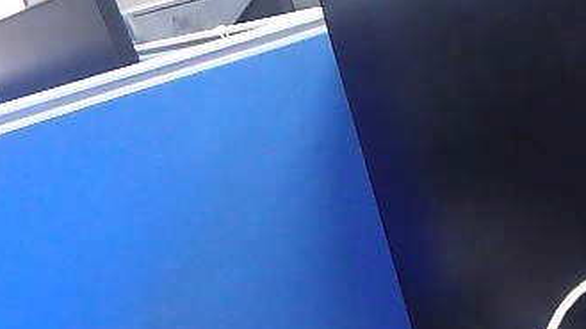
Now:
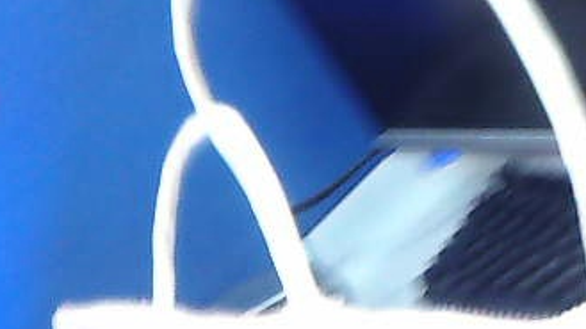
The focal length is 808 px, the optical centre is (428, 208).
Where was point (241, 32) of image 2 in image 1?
[296, 276]
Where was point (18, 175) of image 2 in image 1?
out of view
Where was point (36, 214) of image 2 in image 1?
out of view
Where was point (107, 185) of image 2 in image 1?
out of view
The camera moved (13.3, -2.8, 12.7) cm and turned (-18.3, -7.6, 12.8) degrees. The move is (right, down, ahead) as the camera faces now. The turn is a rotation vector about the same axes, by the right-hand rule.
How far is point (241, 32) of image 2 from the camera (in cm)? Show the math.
Match in image 1: (296, 276)
Lens distortion: small
Corrected for the turn = (296, 276) rotated by (18.3, 7.6, -12.8) degrees = (392, 33)
Parallax in x = 392 - 241 = 151 px
Pixels from centre = 392 - 428 = -36 px
Depth = (focal length * move right - pixels from centre * move ahead) / parallax = (808 * 13.3 - (-36) * 12.7) / 151 = (10746.4 - (-457.2)) / 151 = 11203.6 / 151 = 74.2 cm
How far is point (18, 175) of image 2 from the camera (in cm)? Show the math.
Match in image 1: out of view, so can't triangulate
Depth by eye ~ 65.7 cm
